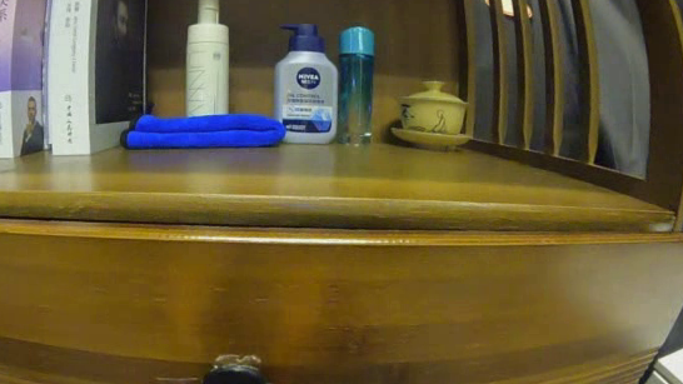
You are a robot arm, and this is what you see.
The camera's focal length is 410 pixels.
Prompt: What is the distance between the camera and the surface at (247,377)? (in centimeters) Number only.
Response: 13.9

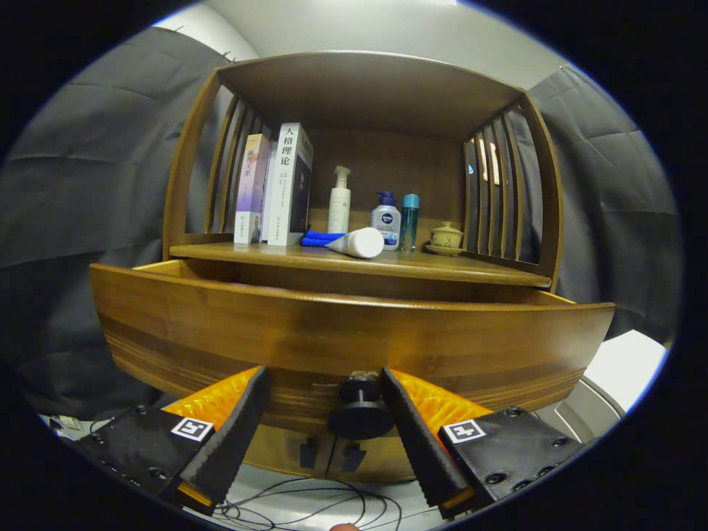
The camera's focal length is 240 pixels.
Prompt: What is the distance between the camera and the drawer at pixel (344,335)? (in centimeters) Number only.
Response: 13.3

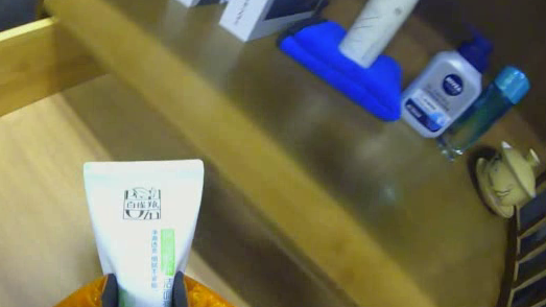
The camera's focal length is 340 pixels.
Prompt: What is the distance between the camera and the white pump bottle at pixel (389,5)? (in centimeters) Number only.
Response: 31.0

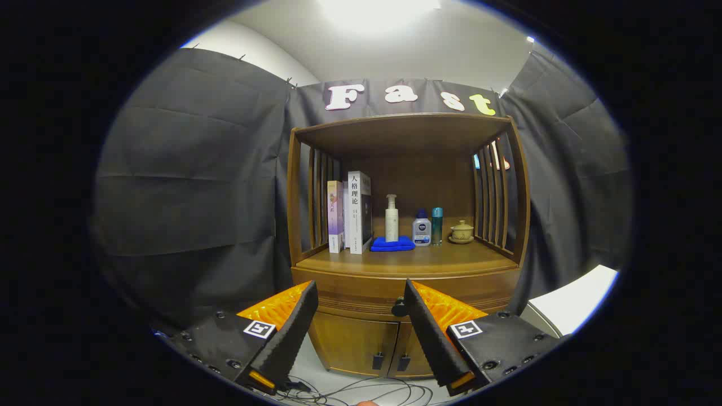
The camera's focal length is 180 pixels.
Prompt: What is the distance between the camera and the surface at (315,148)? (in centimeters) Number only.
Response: 54.0

